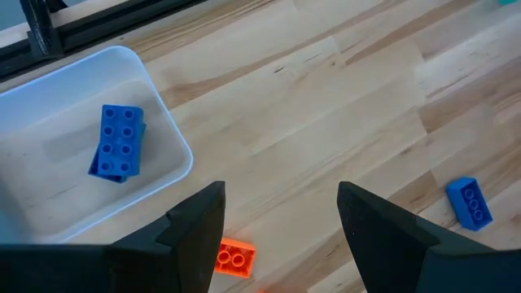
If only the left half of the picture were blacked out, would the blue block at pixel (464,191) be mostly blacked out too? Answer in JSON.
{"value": "no"}
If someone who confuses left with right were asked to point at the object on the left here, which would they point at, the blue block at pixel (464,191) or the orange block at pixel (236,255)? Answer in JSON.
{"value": "the blue block"}
